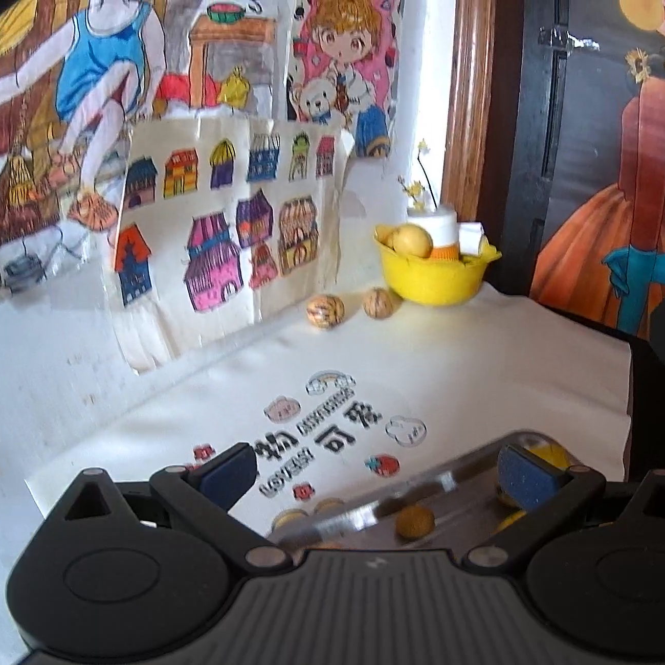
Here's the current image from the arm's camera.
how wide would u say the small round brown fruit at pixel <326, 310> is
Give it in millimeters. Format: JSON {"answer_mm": 54}
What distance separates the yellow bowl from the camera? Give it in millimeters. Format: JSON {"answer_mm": 576}
